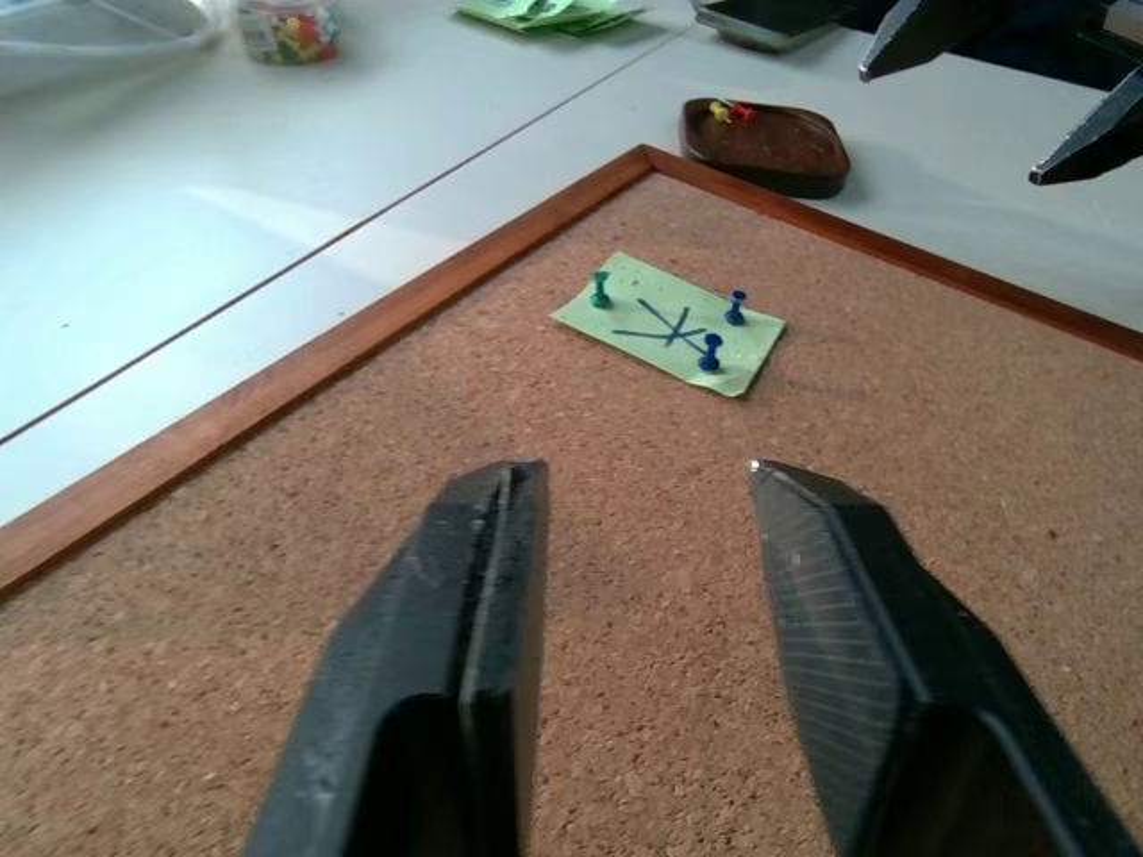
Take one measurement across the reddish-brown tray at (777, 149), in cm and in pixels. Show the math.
Actual size ≈ 8.9 cm
Edges: (680, 136), (848, 160)
Apparent size = sqrt((848 - 680)^2 + (160 - 136)^2) = 170 px
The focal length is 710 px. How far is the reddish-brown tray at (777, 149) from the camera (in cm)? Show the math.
Depth = focal length * actual size / apparent size = 710 * 8.9 / 170 = 37.2 cm
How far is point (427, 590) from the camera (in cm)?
6.8
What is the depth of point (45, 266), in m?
0.28
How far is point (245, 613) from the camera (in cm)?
16.9
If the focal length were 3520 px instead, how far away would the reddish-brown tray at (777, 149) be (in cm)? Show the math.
Depth = focal length * actual size / apparent size = 3520 * 8.9 / 170 = 184.3 cm
